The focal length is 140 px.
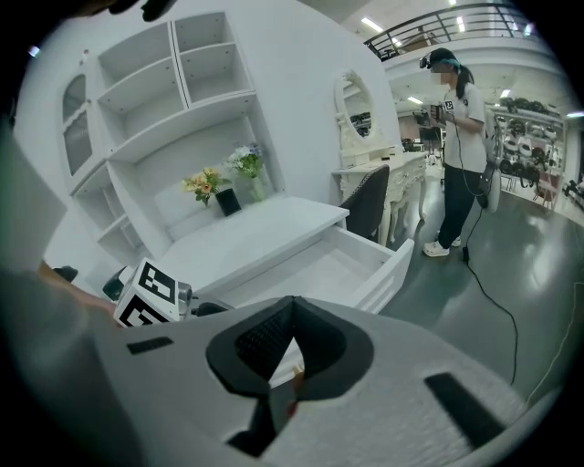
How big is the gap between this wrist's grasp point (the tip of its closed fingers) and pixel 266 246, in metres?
0.237

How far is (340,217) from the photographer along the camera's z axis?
0.375 m

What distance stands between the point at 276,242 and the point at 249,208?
0.420 metres

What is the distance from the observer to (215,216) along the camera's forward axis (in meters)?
0.740

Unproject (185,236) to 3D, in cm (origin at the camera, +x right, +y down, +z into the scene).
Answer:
(-61.0, 4.3, 65.9)

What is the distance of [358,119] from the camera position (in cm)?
104.8

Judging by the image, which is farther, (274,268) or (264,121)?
(264,121)

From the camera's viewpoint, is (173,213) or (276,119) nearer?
(173,213)

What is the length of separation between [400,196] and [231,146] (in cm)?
114.9

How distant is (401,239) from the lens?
1.259 metres

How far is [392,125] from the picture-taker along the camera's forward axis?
123.7cm

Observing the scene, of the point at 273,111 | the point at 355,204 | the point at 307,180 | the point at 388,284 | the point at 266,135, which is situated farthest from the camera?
the point at 307,180

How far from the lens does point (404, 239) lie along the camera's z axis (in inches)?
48.91

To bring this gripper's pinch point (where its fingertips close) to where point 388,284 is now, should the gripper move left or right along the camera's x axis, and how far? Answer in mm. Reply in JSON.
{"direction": "right", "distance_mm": 181}

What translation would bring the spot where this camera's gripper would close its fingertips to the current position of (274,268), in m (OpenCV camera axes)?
(-0.060, 0.080, 0.345)

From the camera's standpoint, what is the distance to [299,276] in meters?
0.392

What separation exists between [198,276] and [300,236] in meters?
0.281

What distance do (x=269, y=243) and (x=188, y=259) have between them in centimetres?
31.6

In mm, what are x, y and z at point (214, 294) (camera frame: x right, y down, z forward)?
(-257, 211, 387)

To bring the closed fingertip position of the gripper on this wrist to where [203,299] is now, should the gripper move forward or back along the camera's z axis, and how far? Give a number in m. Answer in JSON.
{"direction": "forward", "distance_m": 0.100}

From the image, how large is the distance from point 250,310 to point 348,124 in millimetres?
1329

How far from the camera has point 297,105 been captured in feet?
2.435

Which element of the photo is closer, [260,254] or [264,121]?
[260,254]

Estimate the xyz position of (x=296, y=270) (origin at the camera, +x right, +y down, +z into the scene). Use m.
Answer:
(0.006, 0.129, 0.419)

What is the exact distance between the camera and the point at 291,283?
1.244 ft

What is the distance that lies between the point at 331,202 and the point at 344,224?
2.578 ft

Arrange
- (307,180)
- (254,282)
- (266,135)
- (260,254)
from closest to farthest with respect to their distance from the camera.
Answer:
1. (260,254)
2. (254,282)
3. (266,135)
4. (307,180)
